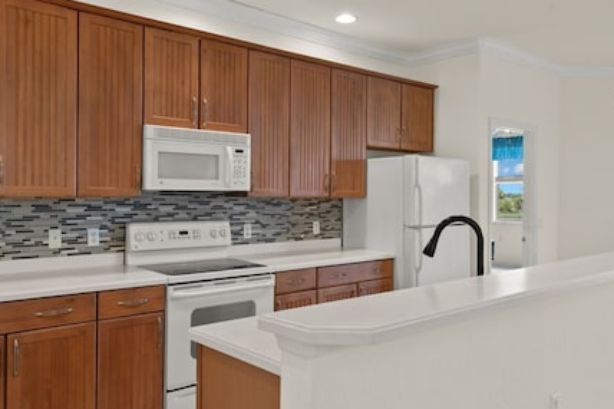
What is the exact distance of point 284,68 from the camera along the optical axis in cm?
390

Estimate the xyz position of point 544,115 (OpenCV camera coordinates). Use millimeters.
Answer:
(2502, -936, 5512)

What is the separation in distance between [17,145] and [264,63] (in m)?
1.70

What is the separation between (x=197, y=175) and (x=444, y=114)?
102 inches

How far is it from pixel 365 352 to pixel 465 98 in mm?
3923

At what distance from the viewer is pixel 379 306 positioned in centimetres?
143

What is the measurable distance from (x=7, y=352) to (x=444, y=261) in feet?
10.1

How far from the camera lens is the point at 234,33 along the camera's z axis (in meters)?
3.93

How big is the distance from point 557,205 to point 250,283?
3998 millimetres

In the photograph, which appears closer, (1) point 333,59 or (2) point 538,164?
(1) point 333,59

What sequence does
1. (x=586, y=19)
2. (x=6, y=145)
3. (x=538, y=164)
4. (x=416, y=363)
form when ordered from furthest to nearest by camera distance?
(x=538, y=164) → (x=586, y=19) → (x=6, y=145) → (x=416, y=363)

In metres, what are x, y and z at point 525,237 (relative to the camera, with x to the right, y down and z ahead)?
(2.28, 0.34, 5.45)

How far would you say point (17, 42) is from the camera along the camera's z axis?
2760mm

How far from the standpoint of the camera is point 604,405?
2327 millimetres

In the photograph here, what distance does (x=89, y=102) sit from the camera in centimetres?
300

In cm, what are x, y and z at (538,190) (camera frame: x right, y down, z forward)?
(240, -15, 542)

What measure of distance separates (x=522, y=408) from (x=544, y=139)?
14.1 feet

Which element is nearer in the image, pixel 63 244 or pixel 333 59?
pixel 63 244

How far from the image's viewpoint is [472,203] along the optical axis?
4.72m

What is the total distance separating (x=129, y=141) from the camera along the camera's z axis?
3155 millimetres

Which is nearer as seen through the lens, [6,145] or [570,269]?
[570,269]

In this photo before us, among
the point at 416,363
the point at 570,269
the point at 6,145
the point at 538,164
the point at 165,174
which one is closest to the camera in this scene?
the point at 416,363

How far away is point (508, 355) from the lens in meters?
1.77
